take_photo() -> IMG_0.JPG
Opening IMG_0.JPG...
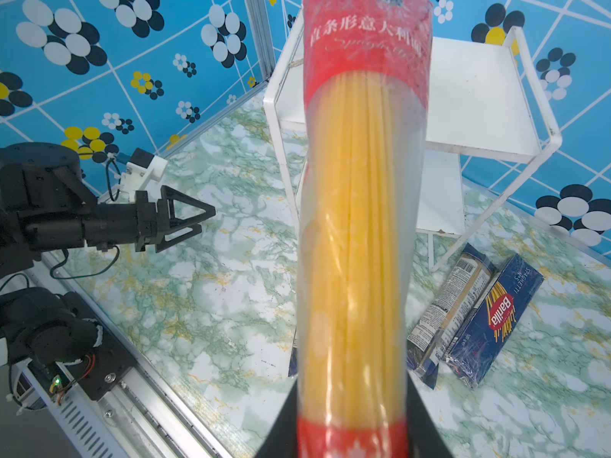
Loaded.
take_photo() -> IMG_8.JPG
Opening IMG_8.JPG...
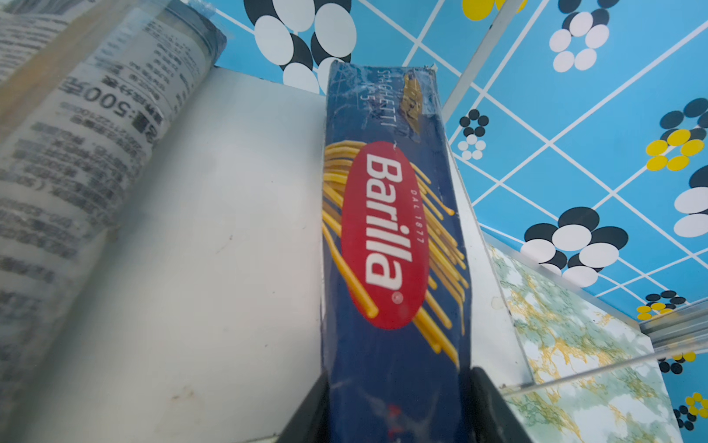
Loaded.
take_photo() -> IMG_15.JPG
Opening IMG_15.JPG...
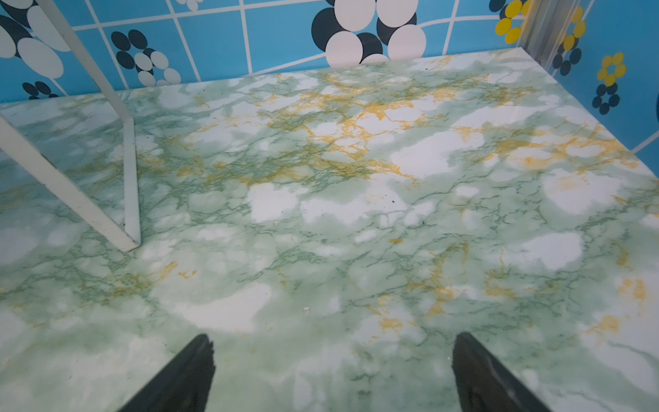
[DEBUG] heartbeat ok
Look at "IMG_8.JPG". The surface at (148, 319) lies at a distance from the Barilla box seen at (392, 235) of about 94 mm.
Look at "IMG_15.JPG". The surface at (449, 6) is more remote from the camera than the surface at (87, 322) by 164 mm.
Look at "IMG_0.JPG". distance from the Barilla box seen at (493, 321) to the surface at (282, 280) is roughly 413 mm
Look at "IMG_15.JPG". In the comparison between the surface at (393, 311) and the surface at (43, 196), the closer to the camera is the surface at (393, 311).
